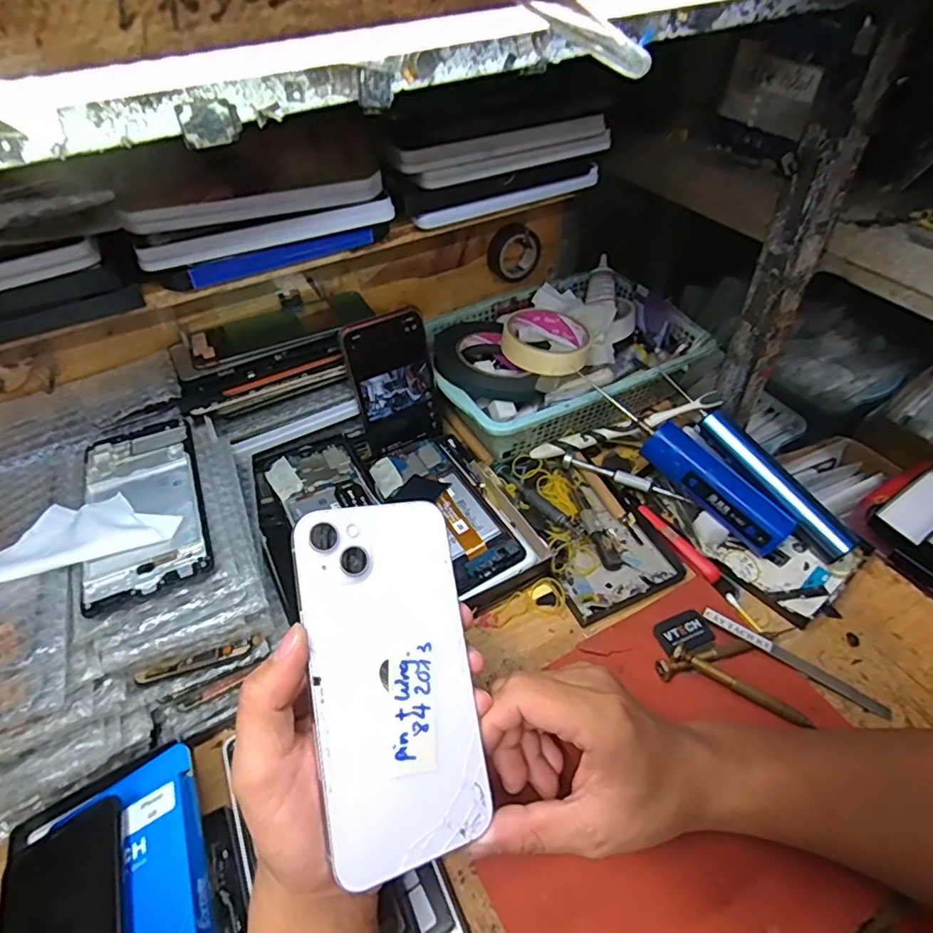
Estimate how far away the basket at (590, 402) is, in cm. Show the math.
Opposite edges: (447, 400), (689, 318)
Actual span parallel to the image plane: about 26.9 cm
Span in pixels = sqrt((689 - 447)^2 + (400 - 318)^2) = 256 px
Focal length: about 560 px
Distance = focal length * actual span / span in pixels = 560 * 26.9 / 256 = 58.8 cm
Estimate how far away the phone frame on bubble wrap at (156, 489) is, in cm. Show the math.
Opposite edges: (146, 427), (146, 597)
Actual span parallel to the image plane: about 11.2 cm
Span in pixels = 597 - 427 = 170 px
Distance = focal length * actual span / span in pixels = 560 * 11.2 / 170 = 36.9 cm
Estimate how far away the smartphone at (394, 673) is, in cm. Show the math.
Opposite edges: (368, 505), (415, 869)
Actual span parallel to the image plane: about 17.1 cm
Span in pixels = sqrt((415 - 368)^2 + (869 - 505)^2) = 367 px
Distance = focal length * actual span / span in pixels = 560 * 17.1 / 367 = 26.1 cm
